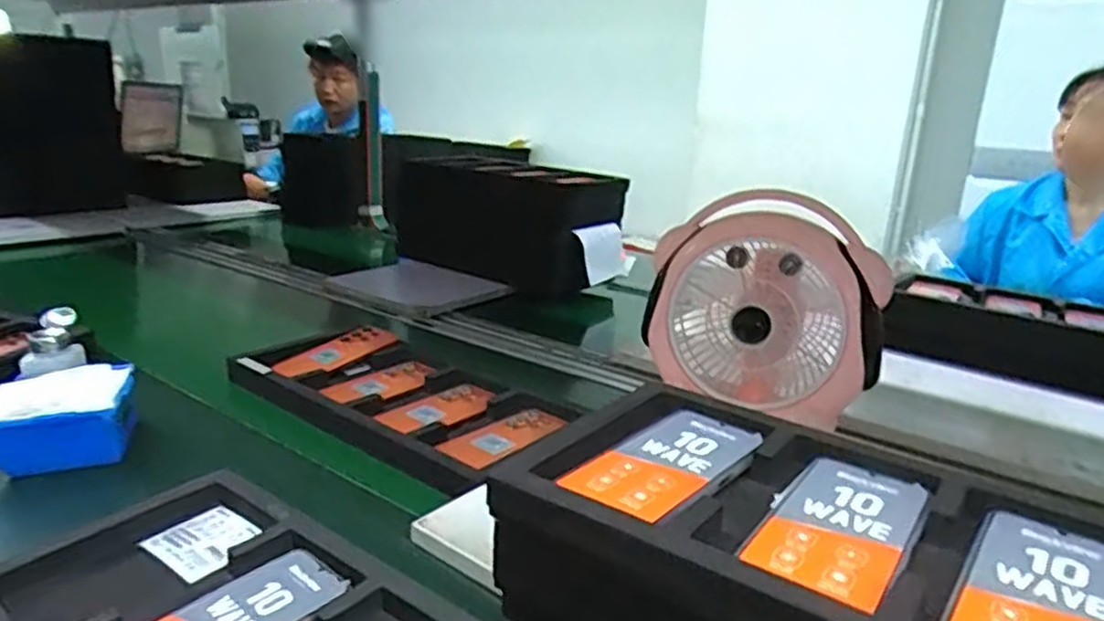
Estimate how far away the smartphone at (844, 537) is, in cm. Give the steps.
Edge pixels: (778, 503), (905, 556)
Physical size across the line of sight: about 8.6 cm
Apparent size = sqrt((905 - 778)^2 + (556 - 503)^2) = 138 px
Focal length: about 720 px
Depth = focal length * physical size / apparent size = 720 * 8.6 / 138 = 44.9 cm
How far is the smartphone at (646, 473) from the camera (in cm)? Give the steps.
Edge pixels: (556, 484), (761, 437)
Physical size across the line of sight: about 15.2 cm
Apparent size = sqrt((761 - 556)^2 + (484 - 437)^2) = 210 px
Depth = focal length * physical size / apparent size = 720 * 15.2 / 210 = 52.1 cm
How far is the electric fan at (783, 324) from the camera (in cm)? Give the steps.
Edge pixels: (648, 300), (890, 300)
Physical size across the line of sight: about 27.3 cm
Apparent size = 890 - 648 = 242 px
Depth = focal length * physical size / apparent size = 720 * 27.3 / 242 = 81.2 cm
